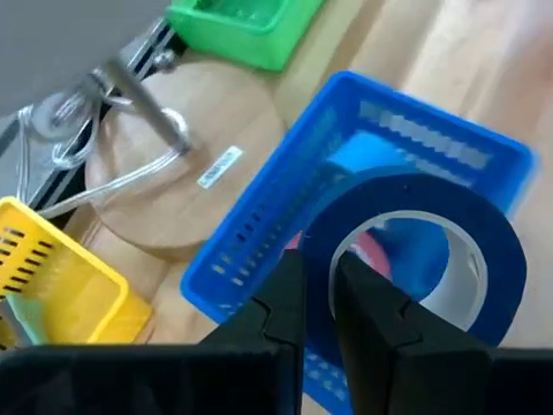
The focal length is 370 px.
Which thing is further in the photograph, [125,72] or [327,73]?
[327,73]

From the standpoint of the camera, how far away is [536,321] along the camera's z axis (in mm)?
195

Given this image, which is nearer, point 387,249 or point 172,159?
point 387,249

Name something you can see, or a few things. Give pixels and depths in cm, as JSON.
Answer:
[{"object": "blue tape roll", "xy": [419, 249], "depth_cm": 19.9}]

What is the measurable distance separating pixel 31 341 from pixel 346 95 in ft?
0.80

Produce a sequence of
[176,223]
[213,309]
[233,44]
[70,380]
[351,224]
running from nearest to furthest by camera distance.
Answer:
[70,380] < [351,224] < [213,309] < [176,223] < [233,44]

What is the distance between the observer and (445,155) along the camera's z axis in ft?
0.66

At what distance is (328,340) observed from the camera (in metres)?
0.10

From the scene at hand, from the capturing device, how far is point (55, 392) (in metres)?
0.04

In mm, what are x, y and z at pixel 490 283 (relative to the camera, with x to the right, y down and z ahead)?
(58, 21, 100)

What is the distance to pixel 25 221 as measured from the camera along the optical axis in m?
0.23

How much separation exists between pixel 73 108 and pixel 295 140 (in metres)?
0.16

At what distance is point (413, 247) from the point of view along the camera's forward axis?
0.20 metres

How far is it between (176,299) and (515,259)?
0.643 ft

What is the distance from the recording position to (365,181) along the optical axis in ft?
0.32

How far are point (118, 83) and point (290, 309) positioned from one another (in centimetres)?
16.8

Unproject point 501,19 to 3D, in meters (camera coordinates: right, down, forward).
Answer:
(0.164, -0.137, 0.267)

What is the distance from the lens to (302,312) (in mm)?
73
